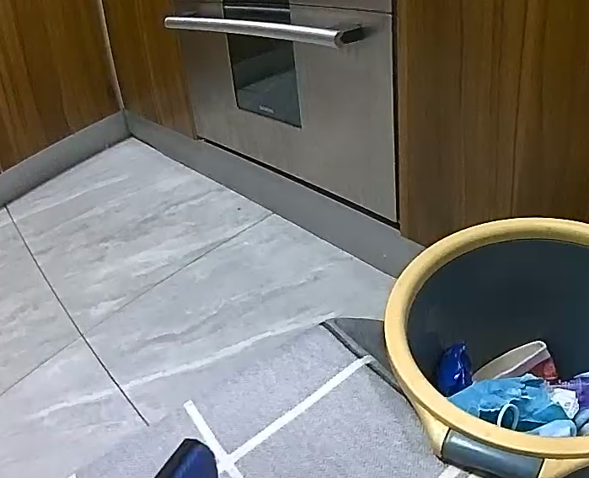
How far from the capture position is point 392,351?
1.208ft

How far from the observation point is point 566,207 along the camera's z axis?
0.509 meters

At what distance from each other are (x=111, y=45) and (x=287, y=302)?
3.305 feet

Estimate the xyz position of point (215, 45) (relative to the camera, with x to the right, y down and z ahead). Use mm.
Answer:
(-163, -366, 932)

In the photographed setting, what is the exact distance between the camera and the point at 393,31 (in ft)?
1.949

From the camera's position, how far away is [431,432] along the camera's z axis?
0.311 metres

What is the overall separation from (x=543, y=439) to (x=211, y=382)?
530 mm

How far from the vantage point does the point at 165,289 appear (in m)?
0.917

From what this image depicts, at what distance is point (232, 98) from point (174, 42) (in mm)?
236

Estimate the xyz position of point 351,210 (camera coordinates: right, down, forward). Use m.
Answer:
(0.093, -0.046, 0.844)

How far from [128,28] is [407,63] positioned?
2.988 feet

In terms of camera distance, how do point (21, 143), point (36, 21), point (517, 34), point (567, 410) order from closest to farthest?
point (567, 410) < point (517, 34) < point (36, 21) < point (21, 143)

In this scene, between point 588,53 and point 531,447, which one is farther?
point 588,53

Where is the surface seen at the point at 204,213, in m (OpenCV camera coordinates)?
(-0.196, -0.057, 1.111)

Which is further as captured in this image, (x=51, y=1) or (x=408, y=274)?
(x=51, y=1)

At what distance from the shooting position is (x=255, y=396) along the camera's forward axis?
392 mm

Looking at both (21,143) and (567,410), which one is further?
(21,143)

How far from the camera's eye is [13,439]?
0.683 metres

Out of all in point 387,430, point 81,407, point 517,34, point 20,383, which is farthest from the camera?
point 20,383

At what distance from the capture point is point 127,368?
77.2cm

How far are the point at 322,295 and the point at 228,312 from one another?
0.509ft

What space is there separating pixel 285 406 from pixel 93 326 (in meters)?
0.599

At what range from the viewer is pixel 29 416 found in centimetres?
71.9
